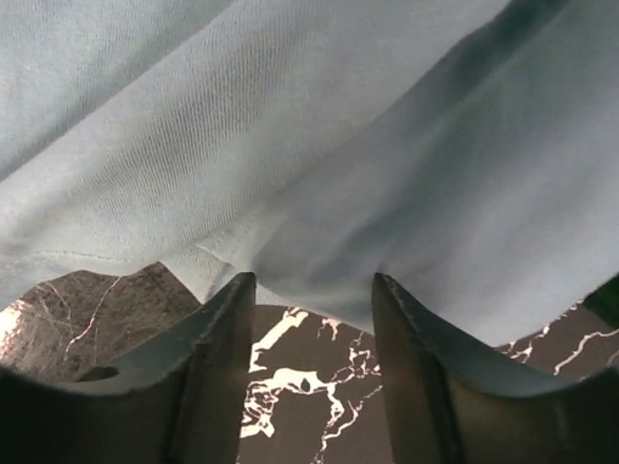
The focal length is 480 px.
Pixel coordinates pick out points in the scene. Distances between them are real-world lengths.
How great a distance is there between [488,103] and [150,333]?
0.479 feet

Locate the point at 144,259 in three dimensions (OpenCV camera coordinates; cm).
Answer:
(-4.6, 0.8, 13.5)

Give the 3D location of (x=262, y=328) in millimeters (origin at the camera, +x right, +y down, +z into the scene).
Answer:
(-19, 39, 194)

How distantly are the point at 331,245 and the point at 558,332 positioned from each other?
0.140 meters

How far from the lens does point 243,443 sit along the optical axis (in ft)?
0.736

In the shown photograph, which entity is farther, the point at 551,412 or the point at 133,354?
the point at 133,354

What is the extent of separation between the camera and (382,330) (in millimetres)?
133

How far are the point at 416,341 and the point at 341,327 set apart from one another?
11.0 cm

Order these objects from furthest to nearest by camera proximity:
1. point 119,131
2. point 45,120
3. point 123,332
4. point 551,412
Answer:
point 123,332 > point 45,120 > point 119,131 > point 551,412

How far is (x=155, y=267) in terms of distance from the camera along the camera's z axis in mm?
174

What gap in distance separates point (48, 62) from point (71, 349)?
0.112m

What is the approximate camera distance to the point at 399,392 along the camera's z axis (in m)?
0.108

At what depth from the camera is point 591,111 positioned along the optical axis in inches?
4.96

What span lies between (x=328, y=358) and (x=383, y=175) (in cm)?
9.9

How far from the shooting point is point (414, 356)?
9.0 cm

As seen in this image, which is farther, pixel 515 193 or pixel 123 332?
pixel 123 332

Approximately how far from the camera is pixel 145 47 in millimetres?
117

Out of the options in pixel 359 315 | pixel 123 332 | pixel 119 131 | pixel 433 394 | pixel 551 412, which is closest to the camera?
pixel 551 412

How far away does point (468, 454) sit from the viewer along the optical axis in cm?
6.0

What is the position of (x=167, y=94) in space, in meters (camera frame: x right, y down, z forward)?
(-0.031, -0.030, 0.102)

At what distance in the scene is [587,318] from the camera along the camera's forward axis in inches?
8.64

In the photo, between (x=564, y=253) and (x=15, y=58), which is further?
(x=564, y=253)

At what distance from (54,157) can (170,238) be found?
0.110 ft
